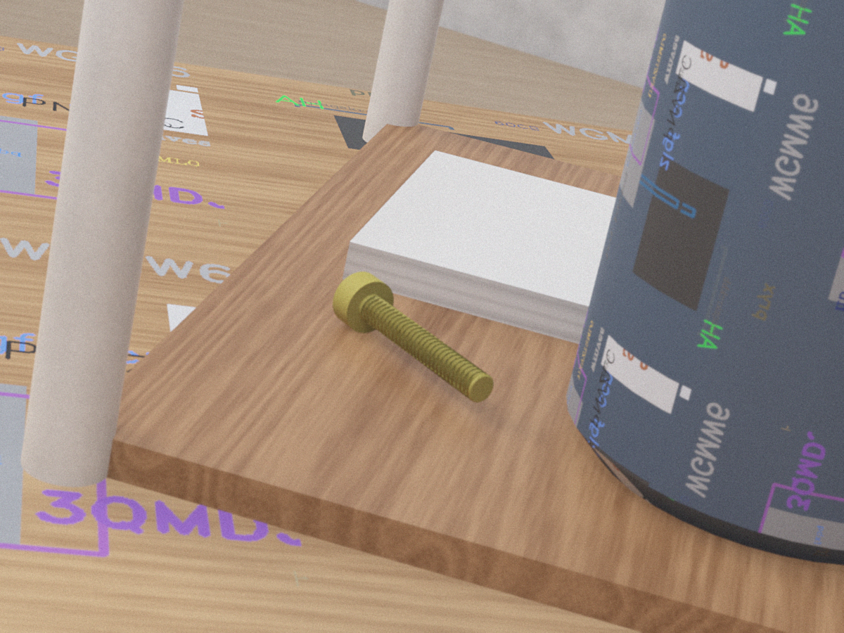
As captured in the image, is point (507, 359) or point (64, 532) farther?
point (507, 359)

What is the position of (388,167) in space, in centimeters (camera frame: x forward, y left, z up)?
(49.4, 0.9, 3.9)

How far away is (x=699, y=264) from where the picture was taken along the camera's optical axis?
0.314 meters

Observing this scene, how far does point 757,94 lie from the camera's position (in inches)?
11.90

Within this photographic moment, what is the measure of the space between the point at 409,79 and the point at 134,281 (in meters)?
0.235

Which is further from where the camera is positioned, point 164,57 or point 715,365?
point 715,365

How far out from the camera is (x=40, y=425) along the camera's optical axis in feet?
1.020

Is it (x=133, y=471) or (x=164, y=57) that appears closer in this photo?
(x=164, y=57)

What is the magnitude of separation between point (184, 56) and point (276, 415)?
2.855m

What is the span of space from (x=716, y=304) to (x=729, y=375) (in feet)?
0.040

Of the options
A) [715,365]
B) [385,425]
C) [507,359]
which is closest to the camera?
[715,365]

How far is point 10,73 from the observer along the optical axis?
53.0 centimetres

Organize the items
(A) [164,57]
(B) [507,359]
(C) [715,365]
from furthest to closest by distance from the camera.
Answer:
(B) [507,359], (C) [715,365], (A) [164,57]

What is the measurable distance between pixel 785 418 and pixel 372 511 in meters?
0.070

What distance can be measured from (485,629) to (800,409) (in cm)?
6.4

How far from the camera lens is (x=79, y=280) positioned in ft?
0.985

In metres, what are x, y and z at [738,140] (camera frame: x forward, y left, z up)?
(0.306, -0.051, 0.029)

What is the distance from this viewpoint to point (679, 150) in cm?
31.6

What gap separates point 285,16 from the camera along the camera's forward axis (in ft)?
11.651

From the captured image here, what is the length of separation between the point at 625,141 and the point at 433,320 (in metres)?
0.216

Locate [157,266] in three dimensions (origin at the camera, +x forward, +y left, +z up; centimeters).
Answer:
(41.5, 5.8, 1.1)

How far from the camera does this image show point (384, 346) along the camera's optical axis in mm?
379

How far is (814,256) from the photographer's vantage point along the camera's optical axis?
0.303 metres
